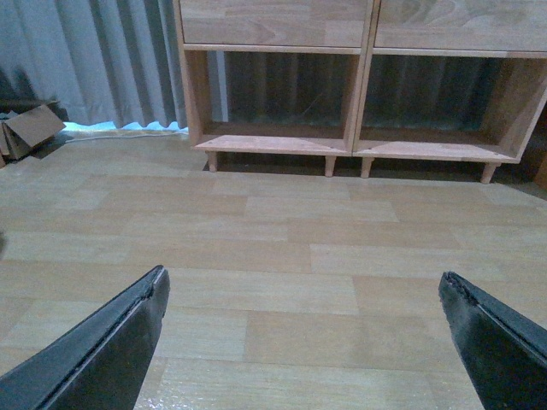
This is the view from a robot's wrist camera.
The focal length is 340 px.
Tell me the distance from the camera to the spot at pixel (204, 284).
81.6cm
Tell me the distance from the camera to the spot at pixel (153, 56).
159.3cm
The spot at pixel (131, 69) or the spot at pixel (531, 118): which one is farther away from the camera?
the spot at pixel (131, 69)
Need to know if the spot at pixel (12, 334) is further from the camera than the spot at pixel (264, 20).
no
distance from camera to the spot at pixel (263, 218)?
105.4cm
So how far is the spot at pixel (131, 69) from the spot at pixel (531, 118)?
170.5cm
